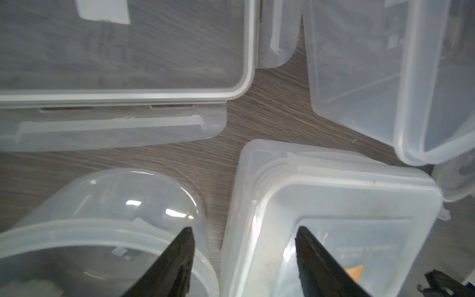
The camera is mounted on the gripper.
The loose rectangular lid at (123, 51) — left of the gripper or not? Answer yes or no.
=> yes
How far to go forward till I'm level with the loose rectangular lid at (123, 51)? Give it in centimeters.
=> about 6.7 centimeters
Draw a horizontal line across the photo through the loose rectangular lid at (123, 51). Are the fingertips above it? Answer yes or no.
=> no
